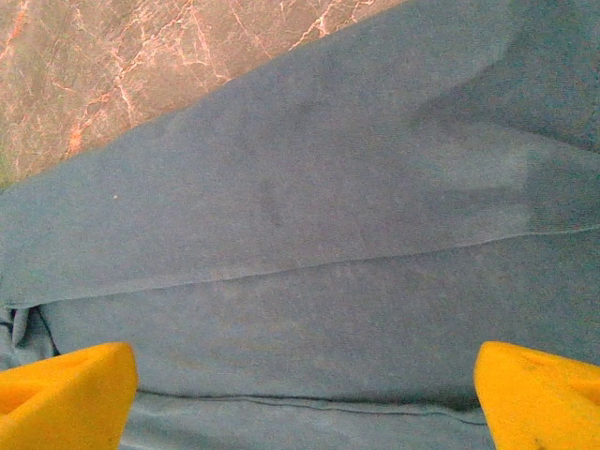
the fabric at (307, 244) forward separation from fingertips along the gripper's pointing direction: 9 centimetres
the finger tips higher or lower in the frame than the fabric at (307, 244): lower
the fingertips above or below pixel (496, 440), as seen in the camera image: above
